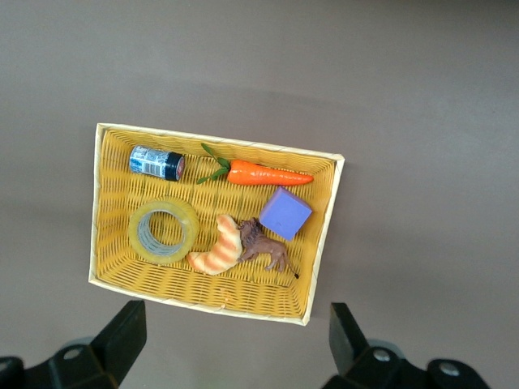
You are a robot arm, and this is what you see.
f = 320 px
[request] When the gripper slides sideways to push the tape seen at (157, 253), which side of the gripper leads, right or left, from the camera's view?
[reply] left
[request] If the gripper must move toward the croissant seen at (213, 262), should it shift right or left in the camera image?
[reply] left
[request] Want the tape seen at (157, 253) farther from the image centre? Push it from which side, left or right?
[reply] right
[request] Treated as a south-up map, would the croissant seen at (213, 262) lie to the south of the carrot seen at (242, 172)?
[reply] no
[request] To close the horizontal gap between the croissant seen at (213, 262) and the gripper by moving only the gripper, should it be shifted right or left?
[reply] left
